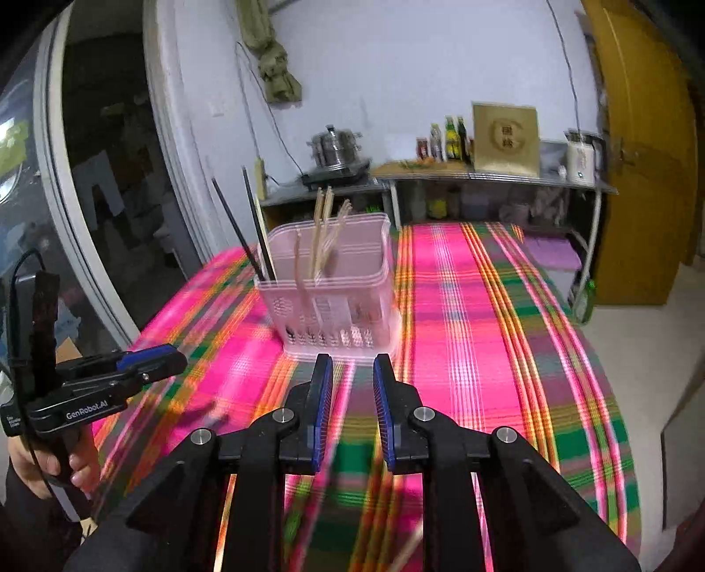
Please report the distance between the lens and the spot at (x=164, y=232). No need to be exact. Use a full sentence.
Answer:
The spot at (x=164, y=232) sits 209 centimetres from the camera.
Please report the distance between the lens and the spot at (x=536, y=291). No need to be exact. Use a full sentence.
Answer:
The spot at (x=536, y=291) sits 34 centimetres from the camera.
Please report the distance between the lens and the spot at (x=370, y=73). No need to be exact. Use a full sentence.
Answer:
The spot at (x=370, y=73) sits 118 centimetres from the camera.
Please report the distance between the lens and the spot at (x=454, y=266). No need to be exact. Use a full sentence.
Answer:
The spot at (x=454, y=266) sits 45 centimetres from the camera.
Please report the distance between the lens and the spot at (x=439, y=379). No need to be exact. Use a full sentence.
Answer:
The spot at (x=439, y=379) sits 27 centimetres from the camera.
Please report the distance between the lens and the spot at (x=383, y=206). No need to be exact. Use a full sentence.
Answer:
The spot at (x=383, y=206) sits 123 centimetres from the camera.
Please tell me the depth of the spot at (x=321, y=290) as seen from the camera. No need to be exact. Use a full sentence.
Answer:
The distance between the lens and the spot at (x=321, y=290) is 27 centimetres.
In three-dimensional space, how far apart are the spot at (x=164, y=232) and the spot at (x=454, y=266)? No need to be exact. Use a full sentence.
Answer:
In the real scene, the spot at (x=164, y=232) and the spot at (x=454, y=266) are separated by 261 centimetres, point to point.
